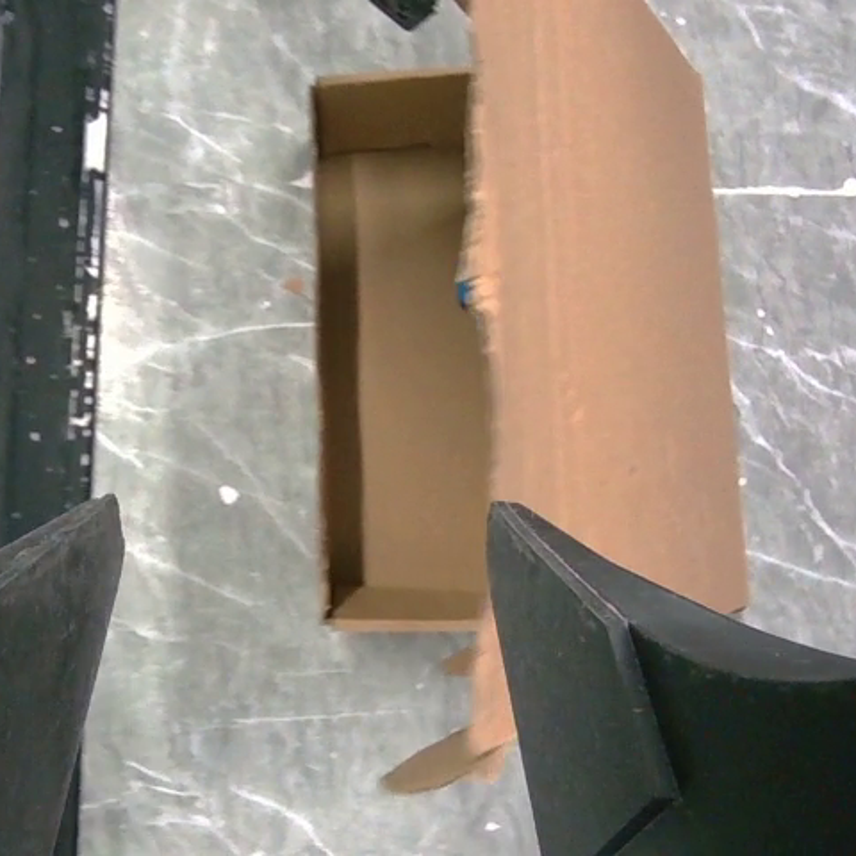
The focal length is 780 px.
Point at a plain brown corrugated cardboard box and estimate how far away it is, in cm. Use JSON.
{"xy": [594, 441], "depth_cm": 22.0}
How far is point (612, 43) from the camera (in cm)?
26.8
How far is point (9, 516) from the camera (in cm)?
40.9
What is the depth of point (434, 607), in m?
0.390
